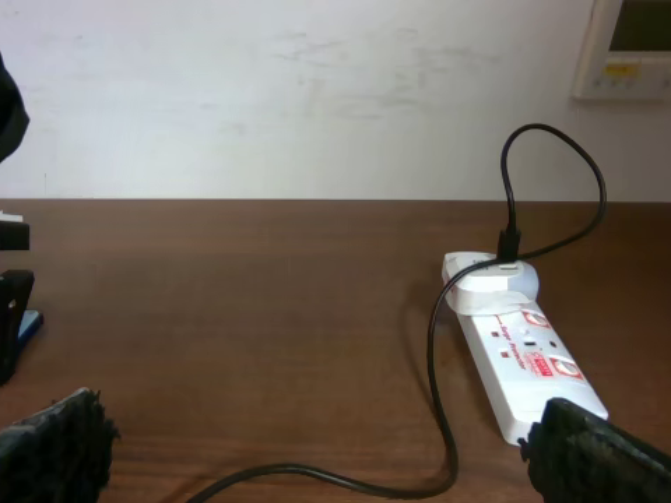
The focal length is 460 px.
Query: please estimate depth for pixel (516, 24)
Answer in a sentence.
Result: In this image, the depth of pixel (516, 24) is roughly 52.9 centimetres.
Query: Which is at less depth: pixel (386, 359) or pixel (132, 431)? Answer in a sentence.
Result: In this photo, of pixel (386, 359) and pixel (132, 431), the one closer to the camera is pixel (132, 431).
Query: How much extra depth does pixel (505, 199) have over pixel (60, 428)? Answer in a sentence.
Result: Along the depth axis, pixel (505, 199) lies beyond pixel (60, 428) by 56.1 centimetres.
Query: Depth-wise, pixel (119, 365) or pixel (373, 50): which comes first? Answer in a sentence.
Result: Between pixel (119, 365) and pixel (373, 50), the one closer to the camera is pixel (119, 365).
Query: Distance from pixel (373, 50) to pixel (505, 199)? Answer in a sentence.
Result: The 3D distance between pixel (505, 199) and pixel (373, 50) comes to 27.3 centimetres.
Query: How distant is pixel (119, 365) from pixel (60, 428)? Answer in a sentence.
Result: The distance separating pixel (60, 428) and pixel (119, 365) is roughly 29.3 centimetres.
